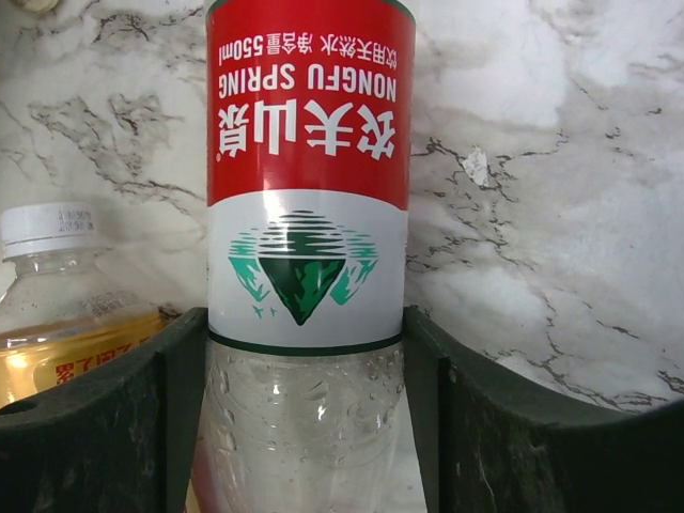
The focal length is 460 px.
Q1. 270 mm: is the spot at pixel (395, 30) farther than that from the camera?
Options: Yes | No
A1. No

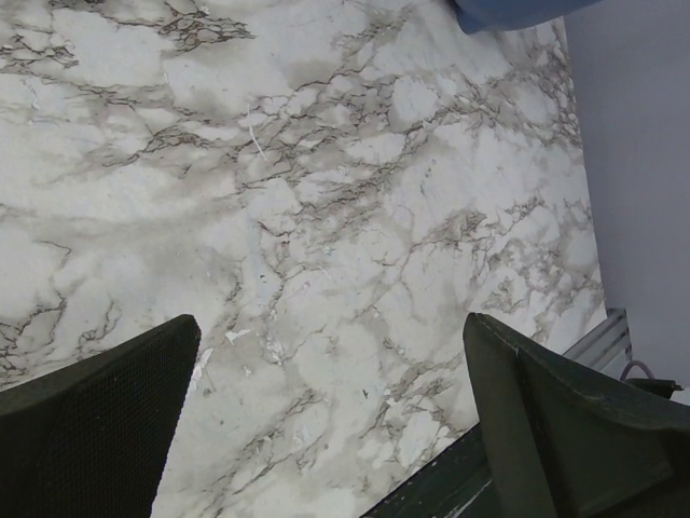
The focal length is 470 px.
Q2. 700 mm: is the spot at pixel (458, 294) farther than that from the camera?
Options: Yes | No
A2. No

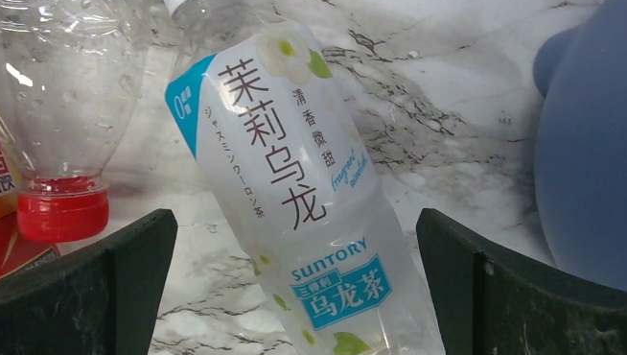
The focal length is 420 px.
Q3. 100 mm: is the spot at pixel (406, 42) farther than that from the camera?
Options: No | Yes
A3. Yes

